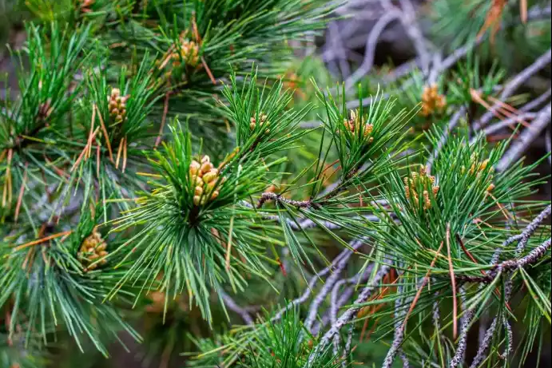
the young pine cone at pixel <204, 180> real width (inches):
0.9
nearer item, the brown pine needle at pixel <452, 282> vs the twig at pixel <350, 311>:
brown pine needle
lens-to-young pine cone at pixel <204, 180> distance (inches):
22.5
